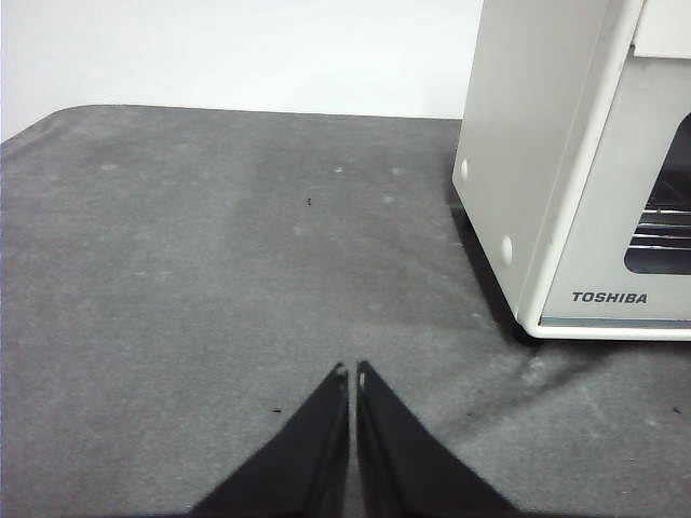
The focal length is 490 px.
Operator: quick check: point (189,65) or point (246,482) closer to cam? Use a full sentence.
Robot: Comparing how far point (189,65) and point (246,482) are from the camera, the nearer is point (246,482).
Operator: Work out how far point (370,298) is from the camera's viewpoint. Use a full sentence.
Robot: The z-distance from the camera to point (370,298) is 345 millimetres.
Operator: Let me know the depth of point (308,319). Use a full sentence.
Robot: The estimated depth of point (308,319) from the camera is 322 millimetres.
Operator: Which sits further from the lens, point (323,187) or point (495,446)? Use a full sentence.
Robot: Of point (495,446) and point (323,187), the more distant from the viewpoint is point (323,187).
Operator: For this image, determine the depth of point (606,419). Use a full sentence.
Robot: The camera's distance to point (606,419) comes out to 263 millimetres.
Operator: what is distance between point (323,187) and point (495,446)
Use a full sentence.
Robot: Point (495,446) lies at a distance from point (323,187) of about 316 millimetres.
